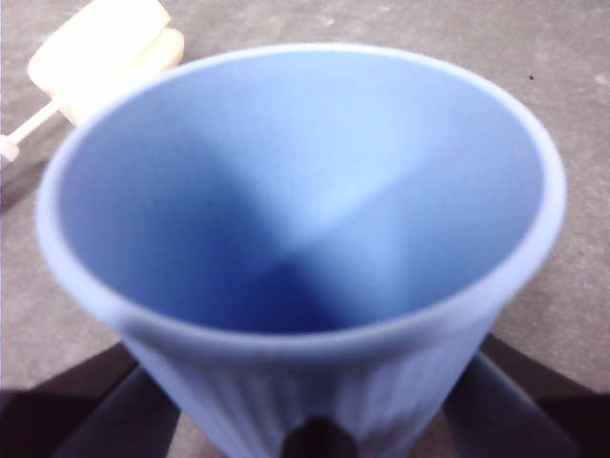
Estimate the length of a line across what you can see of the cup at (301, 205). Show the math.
Real size ≈ 7.6 cm
Opposite edges: (167, 392), (411, 53)
Size in the image = √((411 − 167)² + (392 − 53)²) = 418 px
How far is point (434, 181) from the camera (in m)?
0.095
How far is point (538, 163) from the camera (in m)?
0.065
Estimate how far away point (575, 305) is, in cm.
15.8
